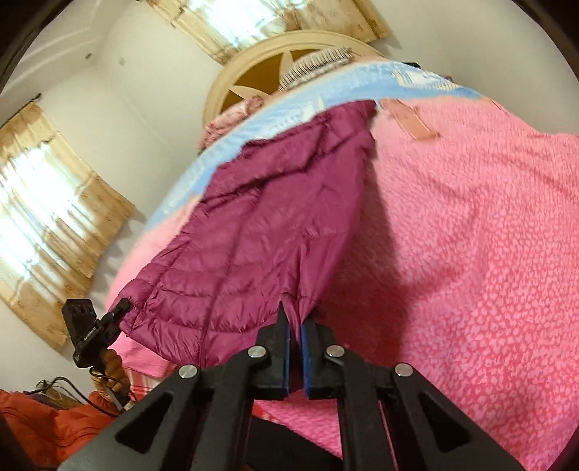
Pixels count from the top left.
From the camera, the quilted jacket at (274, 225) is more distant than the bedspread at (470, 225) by thirteen centimetres.
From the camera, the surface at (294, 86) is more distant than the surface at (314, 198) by one hundred one centimetres.
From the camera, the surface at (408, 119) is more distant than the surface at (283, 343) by twenty centimetres.
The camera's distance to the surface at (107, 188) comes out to one hundred forty-five centimetres.
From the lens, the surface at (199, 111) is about one hundred seventy-eight centimetres away.
